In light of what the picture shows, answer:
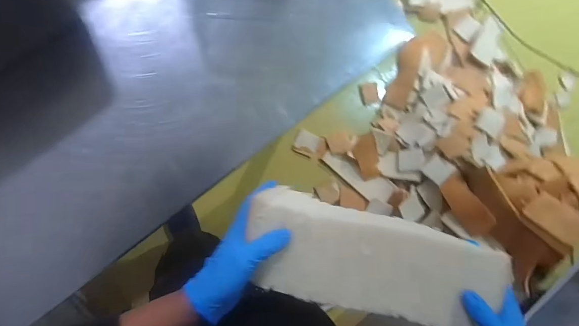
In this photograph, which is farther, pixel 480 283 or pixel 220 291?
pixel 480 283

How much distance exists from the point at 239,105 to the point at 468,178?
3.733 feet

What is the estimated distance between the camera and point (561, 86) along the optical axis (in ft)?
5.743

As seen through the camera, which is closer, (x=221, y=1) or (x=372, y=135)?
(x=221, y=1)

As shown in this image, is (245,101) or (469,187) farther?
(469,187)

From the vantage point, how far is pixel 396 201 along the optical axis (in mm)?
1395

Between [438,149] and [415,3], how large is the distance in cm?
69.0

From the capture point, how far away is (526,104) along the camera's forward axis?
5.885 feet

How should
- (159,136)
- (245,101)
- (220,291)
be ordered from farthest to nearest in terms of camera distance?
(245,101)
(159,136)
(220,291)

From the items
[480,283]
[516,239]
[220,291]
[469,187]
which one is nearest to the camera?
[220,291]

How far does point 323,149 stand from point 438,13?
2.736 feet

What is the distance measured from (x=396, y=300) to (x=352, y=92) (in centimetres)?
112.2

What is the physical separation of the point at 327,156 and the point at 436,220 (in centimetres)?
53.1

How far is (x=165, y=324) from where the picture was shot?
0.328 metres

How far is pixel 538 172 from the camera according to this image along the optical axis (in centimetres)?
130.5

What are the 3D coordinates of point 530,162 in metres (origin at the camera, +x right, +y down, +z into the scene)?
(0.952, 0.000, 1.351)

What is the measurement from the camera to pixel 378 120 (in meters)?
1.523

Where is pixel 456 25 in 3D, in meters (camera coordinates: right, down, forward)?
(0.784, -0.645, 1.606)

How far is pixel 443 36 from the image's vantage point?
163.0 cm

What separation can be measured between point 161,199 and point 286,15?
0.371 meters

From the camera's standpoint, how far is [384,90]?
5.148 ft

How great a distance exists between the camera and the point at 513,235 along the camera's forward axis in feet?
3.937

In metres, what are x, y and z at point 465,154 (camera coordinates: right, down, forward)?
(0.716, -0.031, 1.380)
